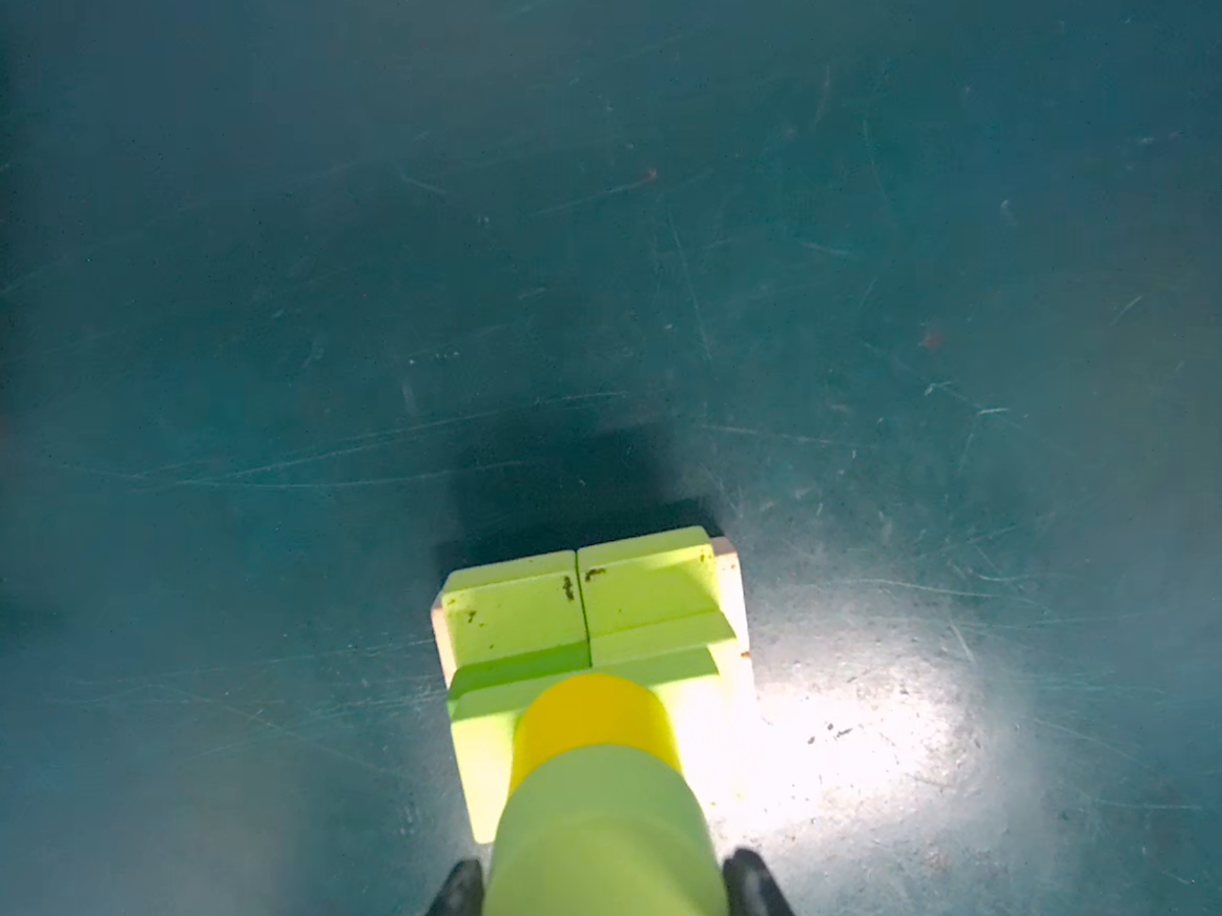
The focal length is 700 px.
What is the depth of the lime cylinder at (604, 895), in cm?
8.5
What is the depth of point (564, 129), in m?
0.17
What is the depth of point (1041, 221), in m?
0.17
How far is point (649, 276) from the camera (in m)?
0.17
